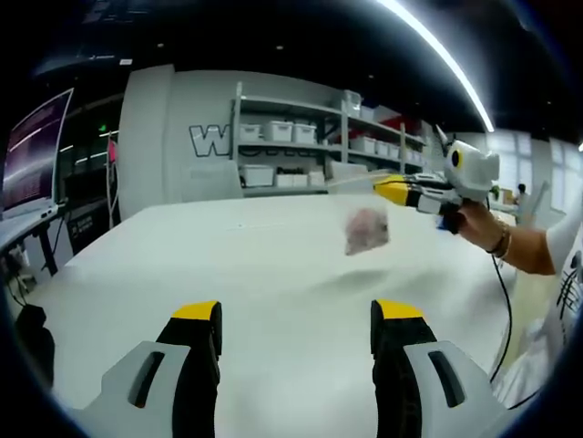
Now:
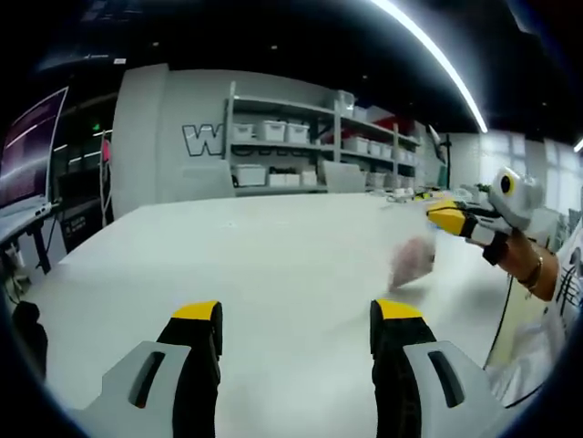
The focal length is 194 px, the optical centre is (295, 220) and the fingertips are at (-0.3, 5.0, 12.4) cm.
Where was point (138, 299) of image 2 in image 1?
[143, 303]
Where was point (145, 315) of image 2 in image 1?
[151, 319]
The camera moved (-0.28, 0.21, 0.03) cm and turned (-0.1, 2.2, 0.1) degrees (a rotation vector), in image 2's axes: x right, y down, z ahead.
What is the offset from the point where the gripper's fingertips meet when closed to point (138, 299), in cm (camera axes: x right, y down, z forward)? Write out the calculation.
Same point in image 1: (143, 303)
Lens distortion: too large to triangulate
Depth: about 19.8 cm
Right of the camera: about -23.5 cm
Down from the camera: about 11.7 cm
From the fingertips = (right, down, depth) - fingertips = (-23.5, 11.7, 19.8) - (-0.3, 5.0, 12.4) = (-23.2, 6.7, 7.4) cm
Between the fingers? no
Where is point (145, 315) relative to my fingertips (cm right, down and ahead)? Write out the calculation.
Same point in image 1: (151, 319)
Lens distortion: too large to triangulate
Depth: about 17.5 cm
Right of the camera: about -20.0 cm
Down from the camera: about 12.5 cm
From the fingertips = (right, down, depth) - fingertips = (-20.0, 12.5, 17.5) - (-0.3, 5.0, 12.4) = (-19.7, 7.5, 5.1) cm
Between the fingers? no
